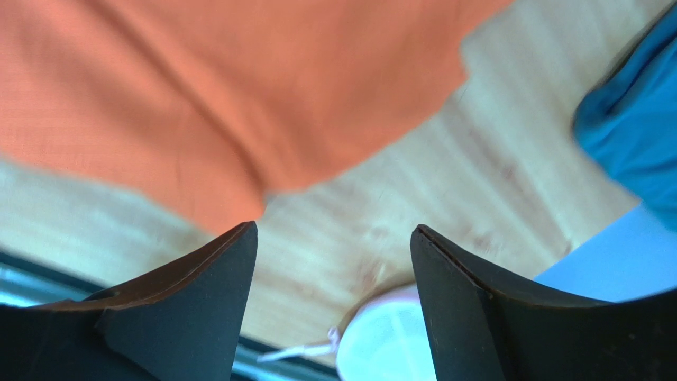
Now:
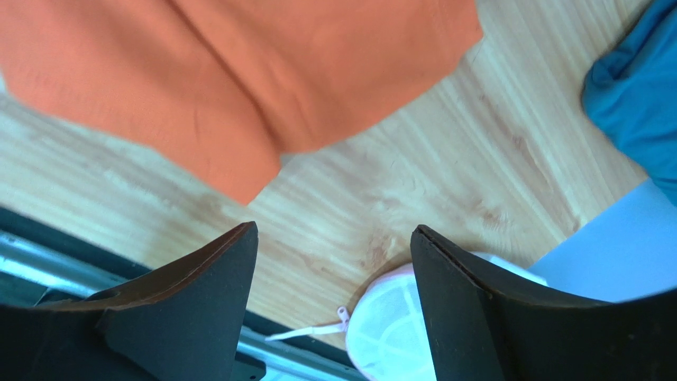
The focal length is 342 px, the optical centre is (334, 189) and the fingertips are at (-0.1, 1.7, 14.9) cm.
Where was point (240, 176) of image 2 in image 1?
[225, 213]
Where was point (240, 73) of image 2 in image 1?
[221, 120]
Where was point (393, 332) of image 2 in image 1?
[382, 354]
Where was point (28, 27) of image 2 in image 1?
[6, 87]
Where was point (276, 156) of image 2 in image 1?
[260, 196]
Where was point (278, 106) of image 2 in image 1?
[261, 148]
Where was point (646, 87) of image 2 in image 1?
[639, 120]
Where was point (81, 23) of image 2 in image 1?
[59, 80]
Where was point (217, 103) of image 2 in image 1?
[198, 148]
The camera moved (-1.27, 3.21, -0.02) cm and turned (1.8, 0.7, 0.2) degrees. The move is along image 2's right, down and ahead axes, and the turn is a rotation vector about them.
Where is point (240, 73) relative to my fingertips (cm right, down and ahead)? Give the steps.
Same point in image 1: (221, 120)
Lens distortion: small
Without the rotation = (221, 120) rotated by (-1.8, -0.7, -0.2) degrees = (217, 131)
Parallax in y = 131 - 73 = 58 px
Pixels from centre = 131 - 189 = -58 px
Depth = (focal length × move down - pixels from centre × move ahead) / parallax = (342 × 3.21 - (-58) × (-0.02)) / 58 = (1097.82 - 1.16) / 58 = 1096.66 / 58 = 18.9 cm
Right of the camera = (x - centre x) × depth / focal length = (240 - 334) × 18.9 / 342 = -5.2 cm
Down from the camera = (y - centre y) × depth / focal length = (73 - 189) × 18.9 / 342 = -6.4 cm
From the fingertips = (right, down, depth) - fingertips = (-5.2, -6.4, 18.9) - (-0.1, 1.7, 14.9) = (-5.1, -8.1, 4.0) cm
Between the fingers? no
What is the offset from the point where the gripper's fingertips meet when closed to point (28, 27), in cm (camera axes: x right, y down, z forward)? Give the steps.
Same point in image 1: (6, 87)
Lens distortion: small
Without the rotation = (6, 87) rotated by (-1.8, -0.7, -0.2) degrees = (1, 99)
Parallax in y = 99 - 27 = 72 px
Pixels from centre = 99 - 189 = -90 px
Depth = (focal length × move down - pixels from centre × move ahead) / parallax = (342 × 3.21 - (-90) × (-0.02)) / 72 = (1097.82 - 1.8) / 72 = 1096.02 / 72 = 15.2 cm
Right of the camera = (x - centre x) × depth / focal length = (28 - 334) × 15.2 / 342 = -13.6 cm
Down from the camera = (y - centre y) × depth / focal length = (27 - 189) × 15.2 / 342 = -7.2 cm
From the fingertips = (right, down, depth) - fingertips = (-13.6, -7.2, 15.2) - (-0.1, 1.7, 14.9) = (-13.5, -8.9, 0.3) cm
Between the fingers? no
